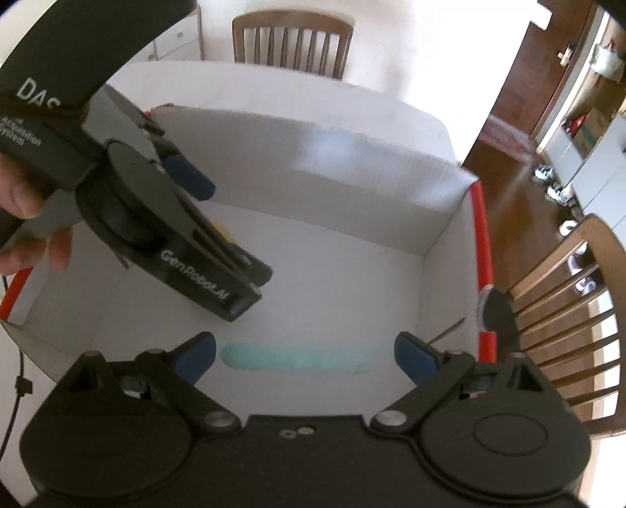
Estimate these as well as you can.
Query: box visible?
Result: yes
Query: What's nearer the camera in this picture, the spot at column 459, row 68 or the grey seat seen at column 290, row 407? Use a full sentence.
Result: I don't see the grey seat anywhere in the frame.
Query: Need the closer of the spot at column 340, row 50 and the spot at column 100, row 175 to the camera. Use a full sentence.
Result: Between the spot at column 340, row 50 and the spot at column 100, row 175, the one closer to the camera is the spot at column 100, row 175.
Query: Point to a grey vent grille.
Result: No grey vent grille in view, so I can't say.
